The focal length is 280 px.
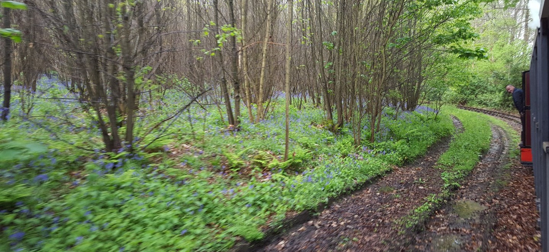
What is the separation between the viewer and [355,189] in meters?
5.62

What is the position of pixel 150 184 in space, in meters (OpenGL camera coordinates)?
(-1.78, -0.84, -4.02)

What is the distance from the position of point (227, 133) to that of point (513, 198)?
6293 mm

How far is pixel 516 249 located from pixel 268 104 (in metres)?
8.28

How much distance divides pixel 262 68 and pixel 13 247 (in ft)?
27.3

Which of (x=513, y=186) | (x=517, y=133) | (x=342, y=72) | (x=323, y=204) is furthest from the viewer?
(x=517, y=133)

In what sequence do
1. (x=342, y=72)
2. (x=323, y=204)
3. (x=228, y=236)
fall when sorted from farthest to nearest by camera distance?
1. (x=342, y=72)
2. (x=323, y=204)
3. (x=228, y=236)

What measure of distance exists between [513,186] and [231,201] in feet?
18.6

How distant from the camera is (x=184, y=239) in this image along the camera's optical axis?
3.16 metres

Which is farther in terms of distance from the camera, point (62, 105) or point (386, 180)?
point (386, 180)

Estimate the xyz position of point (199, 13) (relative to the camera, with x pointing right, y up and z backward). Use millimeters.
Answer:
(-2546, 3828, -9523)

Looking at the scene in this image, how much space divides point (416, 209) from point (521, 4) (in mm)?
22834

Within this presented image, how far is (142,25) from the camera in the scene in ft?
17.5

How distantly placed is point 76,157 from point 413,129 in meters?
9.94

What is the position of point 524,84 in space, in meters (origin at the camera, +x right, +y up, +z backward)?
(5.41, 0.90, -6.07)

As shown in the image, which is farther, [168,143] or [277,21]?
[277,21]

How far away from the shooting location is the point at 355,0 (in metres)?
8.22

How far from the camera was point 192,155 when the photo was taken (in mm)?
5730

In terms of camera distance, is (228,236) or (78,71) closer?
(228,236)

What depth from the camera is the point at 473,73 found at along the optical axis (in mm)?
22938

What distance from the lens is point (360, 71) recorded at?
857 centimetres

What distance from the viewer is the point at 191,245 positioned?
3.05 m

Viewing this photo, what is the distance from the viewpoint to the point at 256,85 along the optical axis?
34.8ft
